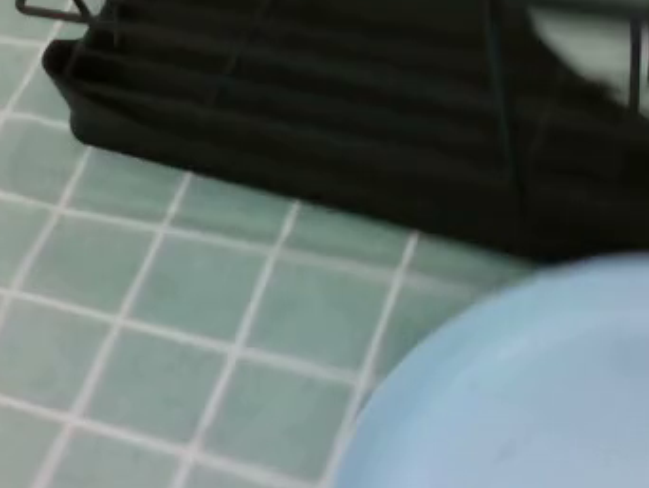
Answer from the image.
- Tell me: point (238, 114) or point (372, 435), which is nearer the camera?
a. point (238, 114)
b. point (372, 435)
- b
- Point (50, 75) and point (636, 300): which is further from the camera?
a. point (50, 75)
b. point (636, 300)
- a
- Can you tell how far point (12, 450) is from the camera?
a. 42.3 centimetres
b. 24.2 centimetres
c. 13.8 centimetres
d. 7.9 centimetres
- a
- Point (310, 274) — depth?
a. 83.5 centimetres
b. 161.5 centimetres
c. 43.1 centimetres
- c
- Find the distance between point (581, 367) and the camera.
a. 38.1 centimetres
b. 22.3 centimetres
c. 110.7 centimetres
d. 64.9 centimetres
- a
